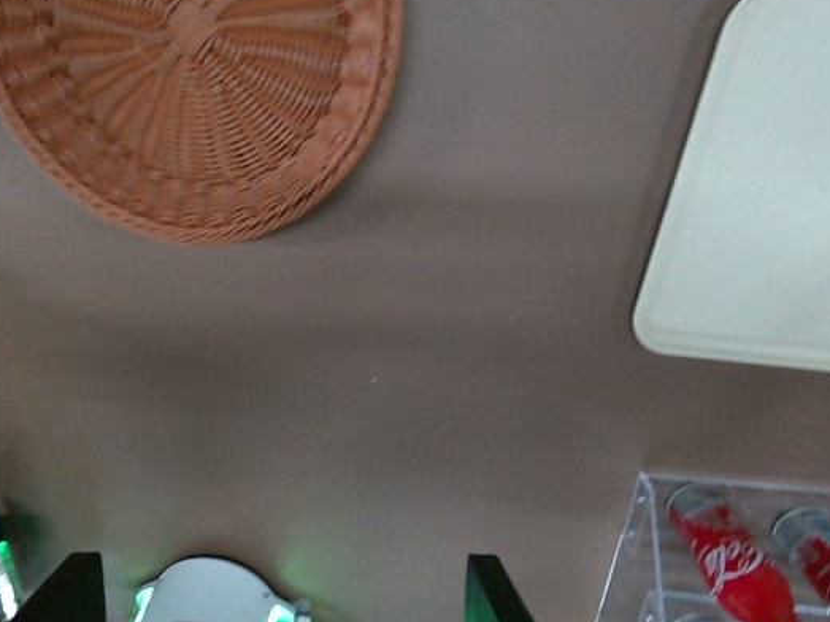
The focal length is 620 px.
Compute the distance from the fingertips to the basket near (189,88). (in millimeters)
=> 401 mm.
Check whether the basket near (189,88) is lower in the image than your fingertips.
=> No.
